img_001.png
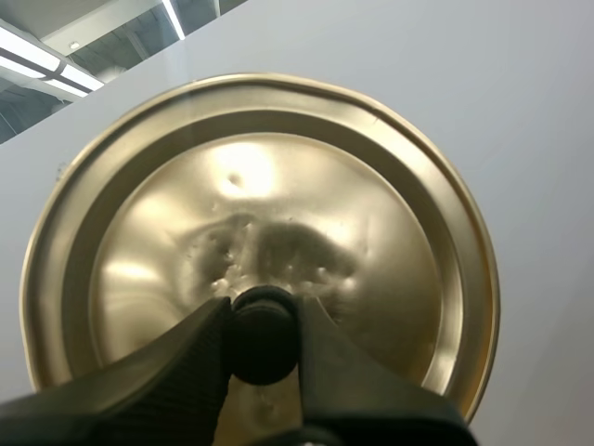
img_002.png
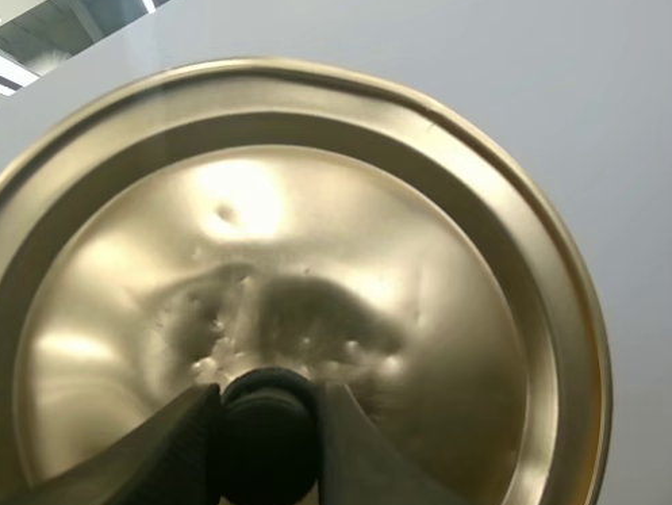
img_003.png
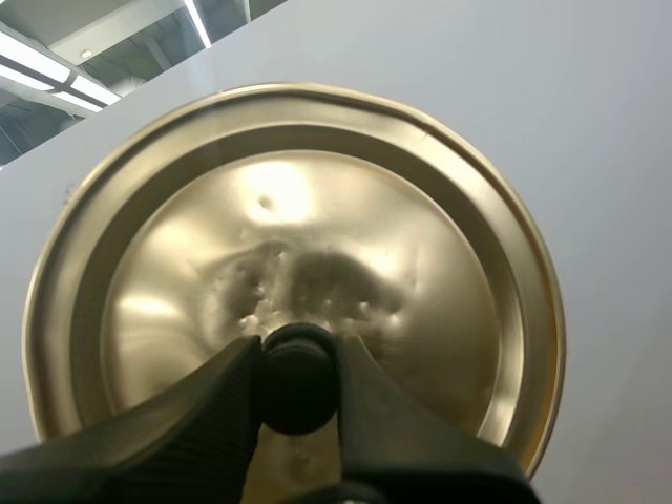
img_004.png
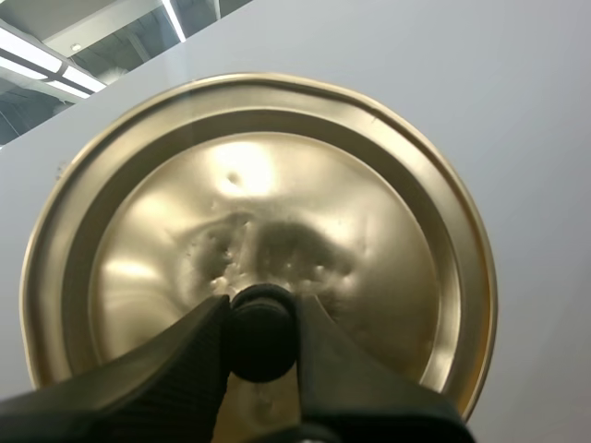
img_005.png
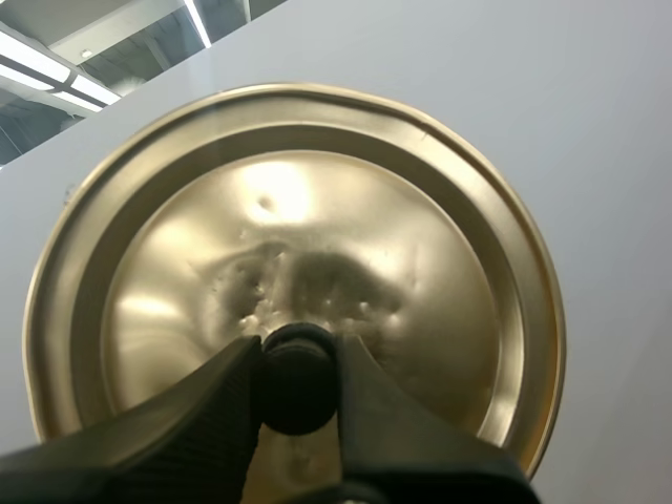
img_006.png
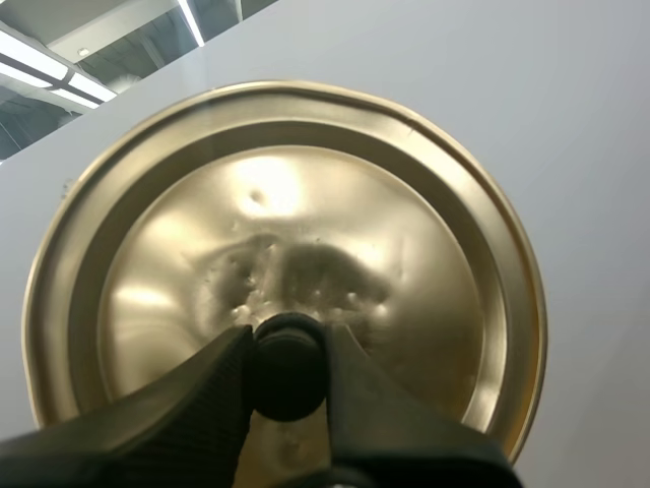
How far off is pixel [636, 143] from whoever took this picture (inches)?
16 inches
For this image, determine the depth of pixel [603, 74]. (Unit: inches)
16 inches
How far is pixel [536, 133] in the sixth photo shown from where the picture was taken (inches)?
16 inches
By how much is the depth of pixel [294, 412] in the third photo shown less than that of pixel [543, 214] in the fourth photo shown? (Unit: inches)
12 inches
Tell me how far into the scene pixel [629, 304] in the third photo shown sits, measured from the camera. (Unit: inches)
17 inches
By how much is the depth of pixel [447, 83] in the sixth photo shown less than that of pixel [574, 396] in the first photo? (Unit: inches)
3 inches
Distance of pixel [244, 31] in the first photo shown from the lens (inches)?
15 inches
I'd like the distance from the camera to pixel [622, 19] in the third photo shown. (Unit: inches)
16 inches
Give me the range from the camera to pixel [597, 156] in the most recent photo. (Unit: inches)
16 inches
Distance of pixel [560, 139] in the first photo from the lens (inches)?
16 inches
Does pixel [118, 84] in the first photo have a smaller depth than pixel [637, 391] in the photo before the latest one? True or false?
true
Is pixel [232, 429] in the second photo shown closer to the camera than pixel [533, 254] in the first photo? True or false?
true
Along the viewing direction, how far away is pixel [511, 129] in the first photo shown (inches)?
16 inches
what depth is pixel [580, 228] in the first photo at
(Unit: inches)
17 inches
